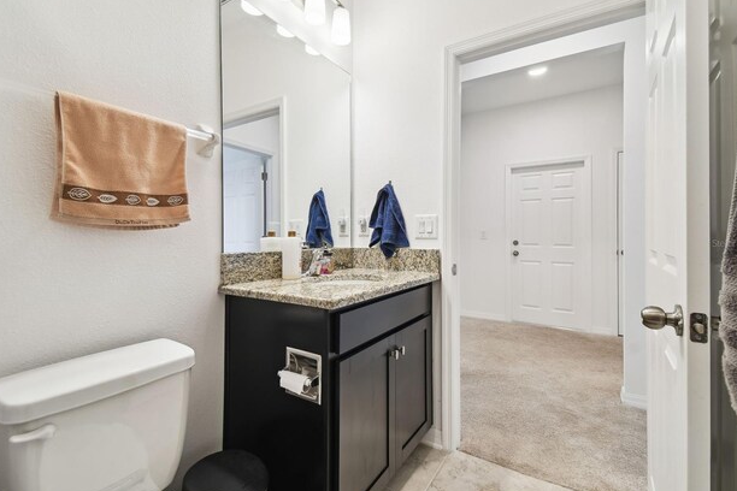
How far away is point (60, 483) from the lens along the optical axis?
2.49 feet

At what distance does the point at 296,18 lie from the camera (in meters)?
1.70

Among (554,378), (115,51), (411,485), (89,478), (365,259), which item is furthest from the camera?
(554,378)

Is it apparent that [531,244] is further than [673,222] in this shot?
Yes

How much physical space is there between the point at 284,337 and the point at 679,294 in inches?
42.6

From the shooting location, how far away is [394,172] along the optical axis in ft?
6.28

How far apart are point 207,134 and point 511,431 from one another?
2083mm

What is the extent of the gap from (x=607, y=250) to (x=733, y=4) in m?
3.45

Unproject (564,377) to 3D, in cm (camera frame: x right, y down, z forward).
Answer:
(149, 100, 259)

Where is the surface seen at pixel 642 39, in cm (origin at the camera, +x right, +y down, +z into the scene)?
(180, -136, 222)

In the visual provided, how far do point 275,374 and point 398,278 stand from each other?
666mm

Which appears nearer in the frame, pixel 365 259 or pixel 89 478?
pixel 89 478

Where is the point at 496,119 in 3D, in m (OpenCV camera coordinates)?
(1.60, -1.57, 4.22)

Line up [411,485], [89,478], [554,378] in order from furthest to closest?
[554,378] → [411,485] → [89,478]

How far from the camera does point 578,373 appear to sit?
2.66 meters

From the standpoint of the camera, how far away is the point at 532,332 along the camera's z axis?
12.4 feet

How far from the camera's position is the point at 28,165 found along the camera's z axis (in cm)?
88

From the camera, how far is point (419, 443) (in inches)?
69.6

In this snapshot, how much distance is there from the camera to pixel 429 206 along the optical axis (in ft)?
5.88

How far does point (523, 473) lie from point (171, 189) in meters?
1.87

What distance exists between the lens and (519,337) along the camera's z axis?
361 centimetres

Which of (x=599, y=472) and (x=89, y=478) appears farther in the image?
(x=599, y=472)

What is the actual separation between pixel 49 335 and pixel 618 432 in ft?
8.35
